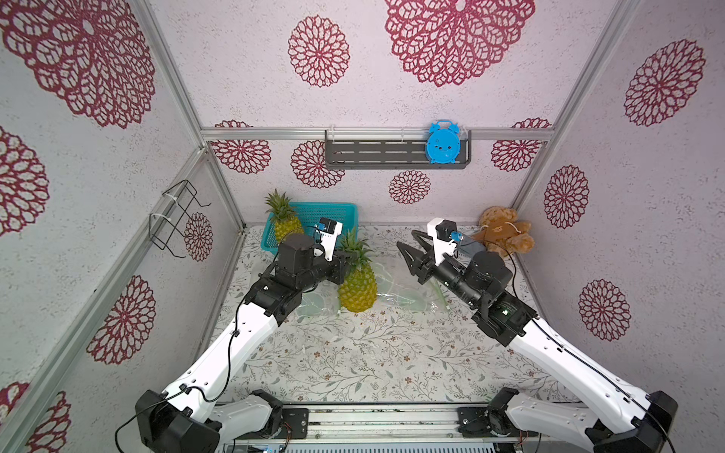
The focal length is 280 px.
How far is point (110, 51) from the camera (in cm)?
62.8
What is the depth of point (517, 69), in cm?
81.9
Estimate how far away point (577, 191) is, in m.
0.883
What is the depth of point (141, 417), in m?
0.386
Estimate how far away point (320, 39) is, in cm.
75.7
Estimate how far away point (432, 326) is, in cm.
93.8
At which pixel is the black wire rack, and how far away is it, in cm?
(159, 227), 73.4 cm
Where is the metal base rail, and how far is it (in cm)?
(440, 424), 76.9 cm
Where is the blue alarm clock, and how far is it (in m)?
(443, 144), 0.902 m
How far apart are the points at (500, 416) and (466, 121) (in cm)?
86.1
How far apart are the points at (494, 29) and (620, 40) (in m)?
0.327
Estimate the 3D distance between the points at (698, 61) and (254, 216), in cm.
135.2
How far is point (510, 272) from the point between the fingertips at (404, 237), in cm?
23.3
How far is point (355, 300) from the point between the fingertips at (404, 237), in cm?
23.6
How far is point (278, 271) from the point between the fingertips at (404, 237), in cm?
28.5
